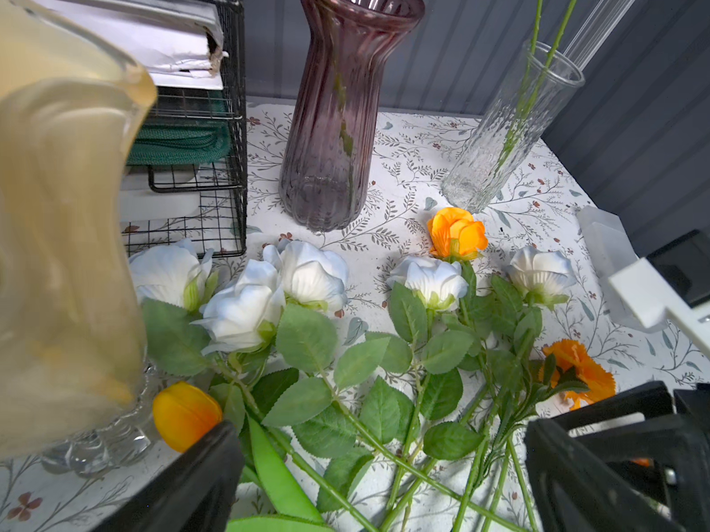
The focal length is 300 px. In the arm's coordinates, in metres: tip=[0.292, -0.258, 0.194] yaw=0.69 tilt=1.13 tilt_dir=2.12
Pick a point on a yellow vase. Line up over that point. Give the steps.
Yellow vase: at (53, 96)
Where the gripper would land: (318, 473)
Offset right in the picture: about -0.091 m
Offset up in the picture: about 0.052 m
Picture right, in the arm's axes = (cos(yaw), sin(yaw)) = (cos(0.69), sin(0.69)) = (0.771, 0.637)
Picture up, in the arm's axes = (-sin(yaw), cos(yaw)) = (-0.637, 0.771)
Move = offset right * picture right + offset up * picture up = -0.091 * (0.771, 0.637) + 0.052 * (-0.637, 0.771) = (-0.103, -0.018) m
Goal = tip + move = (0.292, -0.258) + (-0.103, -0.018) = (0.189, -0.276) m
Length of the move = sqrt((-0.103)^2 + (-0.018)^2) = 0.105 m
Lined up already (within 0.02 m)? 0.105 >= 0.02, so no
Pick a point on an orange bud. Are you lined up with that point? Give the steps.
Orange bud: at (186, 411)
Where the gripper would land: (318, 473)
Offset right in the picture: about -0.095 m
Offset up in the picture: about 0.030 m
Picture right, in the arm's axes = (cos(yaw), sin(yaw)) = (cos(0.69), sin(0.69)) = (0.771, 0.637)
Picture up, in the arm's axes = (-sin(yaw), cos(yaw)) = (-0.637, 0.771)
Move = offset right * picture right + offset up * picture up = -0.095 * (0.771, 0.637) + 0.030 * (-0.637, 0.771) = (-0.092, -0.037) m
Goal = tip + move = (0.292, -0.258) + (-0.092, -0.037) = (0.200, -0.295) m
Length of the move = sqrt((-0.092)^2 + (-0.037)^2) = 0.099 m
Lined up (within 0.02 m)? 0.099 >= 0.02, so no
